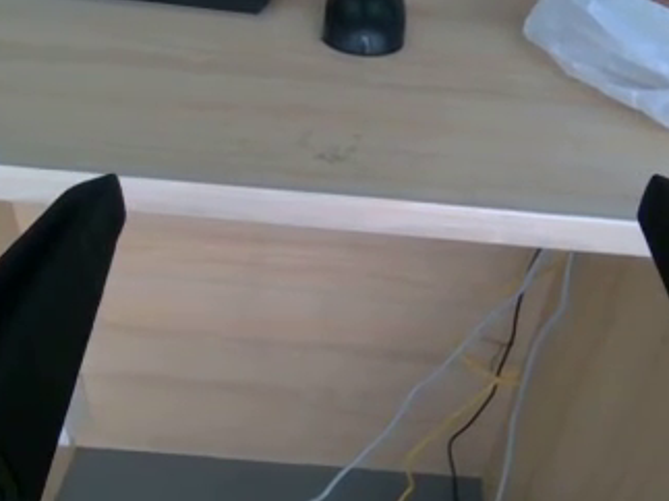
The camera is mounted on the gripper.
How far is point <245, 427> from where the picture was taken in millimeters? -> 1190 mm
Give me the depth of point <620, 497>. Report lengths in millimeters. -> 703 mm
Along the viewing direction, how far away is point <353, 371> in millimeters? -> 1076 mm
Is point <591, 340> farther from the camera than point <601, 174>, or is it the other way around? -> point <591, 340>
